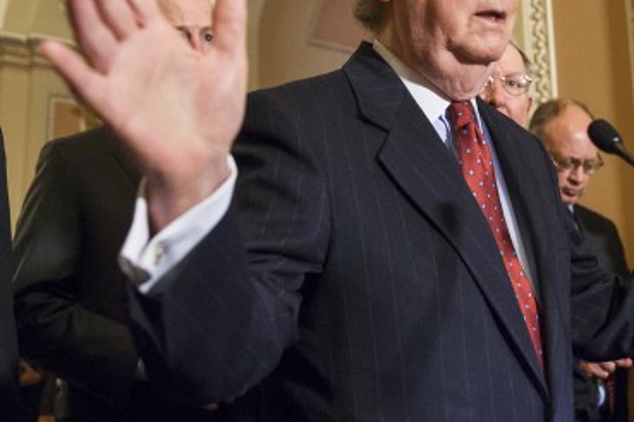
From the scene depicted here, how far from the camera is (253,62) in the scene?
906 centimetres

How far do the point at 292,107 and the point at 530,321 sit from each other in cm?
43

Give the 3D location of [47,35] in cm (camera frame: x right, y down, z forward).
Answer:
(-252, -165, 974)

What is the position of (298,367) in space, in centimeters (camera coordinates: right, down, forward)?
(-2, 20, 134)

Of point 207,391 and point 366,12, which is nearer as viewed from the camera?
point 207,391

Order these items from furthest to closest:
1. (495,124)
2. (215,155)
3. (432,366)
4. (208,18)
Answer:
(208,18)
(495,124)
(432,366)
(215,155)

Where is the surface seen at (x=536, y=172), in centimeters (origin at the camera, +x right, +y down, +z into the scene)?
(35, -6, 165)

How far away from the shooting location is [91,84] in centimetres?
90

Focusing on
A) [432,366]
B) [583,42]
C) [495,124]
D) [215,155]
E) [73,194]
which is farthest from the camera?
[583,42]

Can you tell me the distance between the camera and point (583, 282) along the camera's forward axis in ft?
5.69

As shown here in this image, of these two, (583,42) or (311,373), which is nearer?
(311,373)

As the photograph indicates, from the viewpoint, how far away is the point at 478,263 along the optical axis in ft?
4.38

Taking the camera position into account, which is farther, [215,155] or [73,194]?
[73,194]

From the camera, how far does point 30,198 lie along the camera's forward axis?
2.10m

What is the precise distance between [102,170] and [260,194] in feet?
2.93

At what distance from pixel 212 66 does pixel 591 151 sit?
2.53 m

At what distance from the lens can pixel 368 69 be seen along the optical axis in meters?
1.54

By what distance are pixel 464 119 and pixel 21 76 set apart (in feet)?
28.4

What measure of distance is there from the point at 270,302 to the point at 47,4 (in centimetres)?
903

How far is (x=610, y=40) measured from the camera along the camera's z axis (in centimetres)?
430

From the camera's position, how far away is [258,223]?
1264 mm

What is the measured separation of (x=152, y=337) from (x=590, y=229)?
2606 mm

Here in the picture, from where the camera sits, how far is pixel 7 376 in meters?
1.49
